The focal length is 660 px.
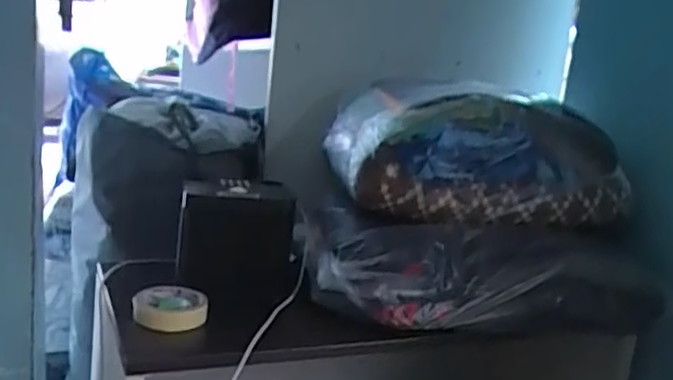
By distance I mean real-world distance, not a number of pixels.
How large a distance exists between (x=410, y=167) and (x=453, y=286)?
0.172 meters

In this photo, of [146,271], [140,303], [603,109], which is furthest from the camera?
[603,109]

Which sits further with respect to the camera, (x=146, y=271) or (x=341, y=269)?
(x=146, y=271)

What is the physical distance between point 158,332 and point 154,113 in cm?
42.9

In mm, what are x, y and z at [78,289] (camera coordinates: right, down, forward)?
(-465, 179, 1198)

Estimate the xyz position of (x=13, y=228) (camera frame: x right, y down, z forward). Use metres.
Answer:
(-0.417, 0.050, 0.855)

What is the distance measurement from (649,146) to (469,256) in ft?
1.438

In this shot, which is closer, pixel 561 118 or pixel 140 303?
pixel 140 303

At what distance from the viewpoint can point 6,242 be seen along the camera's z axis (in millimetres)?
860

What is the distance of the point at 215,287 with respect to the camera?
1043 mm

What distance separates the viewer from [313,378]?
3.550ft

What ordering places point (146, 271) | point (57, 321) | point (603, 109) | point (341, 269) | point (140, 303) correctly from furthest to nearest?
point (57, 321), point (603, 109), point (146, 271), point (341, 269), point (140, 303)

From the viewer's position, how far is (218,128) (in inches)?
43.08

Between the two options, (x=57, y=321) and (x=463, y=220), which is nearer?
(x=463, y=220)

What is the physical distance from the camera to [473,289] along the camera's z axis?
35.86 inches

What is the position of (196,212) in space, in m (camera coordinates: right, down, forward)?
(-0.191, 0.030, 0.901)

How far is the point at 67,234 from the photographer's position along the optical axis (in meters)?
1.347

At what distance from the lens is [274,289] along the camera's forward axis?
1.078m

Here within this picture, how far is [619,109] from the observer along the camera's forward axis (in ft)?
3.850

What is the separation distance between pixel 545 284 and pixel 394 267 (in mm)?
215

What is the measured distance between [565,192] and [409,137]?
0.258m

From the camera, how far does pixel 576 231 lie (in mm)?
1016

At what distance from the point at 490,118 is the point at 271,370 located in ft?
1.716
